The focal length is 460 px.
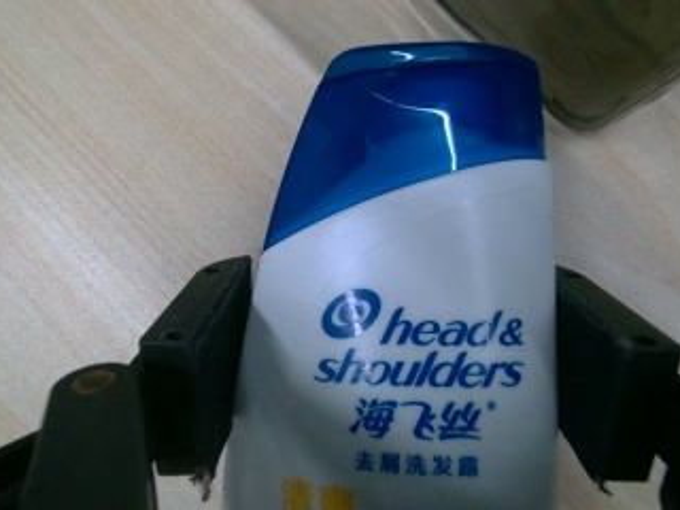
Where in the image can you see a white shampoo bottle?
(411, 264)

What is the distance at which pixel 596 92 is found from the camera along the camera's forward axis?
3.82 inches

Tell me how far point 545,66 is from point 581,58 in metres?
0.011

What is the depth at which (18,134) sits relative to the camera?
0.112 meters

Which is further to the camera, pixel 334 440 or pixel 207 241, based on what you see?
pixel 207 241

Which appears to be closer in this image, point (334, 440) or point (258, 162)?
point (334, 440)

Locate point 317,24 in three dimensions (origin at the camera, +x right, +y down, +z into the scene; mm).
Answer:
(-6, -57, 114)

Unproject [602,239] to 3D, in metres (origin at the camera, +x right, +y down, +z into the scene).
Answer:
(0.062, -0.004, 0.109)

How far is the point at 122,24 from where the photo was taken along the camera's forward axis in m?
0.114

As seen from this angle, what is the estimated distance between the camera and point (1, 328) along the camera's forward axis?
4.22 inches

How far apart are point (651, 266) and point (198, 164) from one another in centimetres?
11.0

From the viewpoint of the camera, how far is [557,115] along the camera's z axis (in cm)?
11.1

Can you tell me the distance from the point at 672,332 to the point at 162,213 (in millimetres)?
123

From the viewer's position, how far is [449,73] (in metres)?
0.067

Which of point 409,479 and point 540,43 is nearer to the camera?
point 409,479

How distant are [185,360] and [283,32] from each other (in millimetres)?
86

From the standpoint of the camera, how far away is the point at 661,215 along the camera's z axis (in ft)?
0.359

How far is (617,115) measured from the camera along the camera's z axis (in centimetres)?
10.2
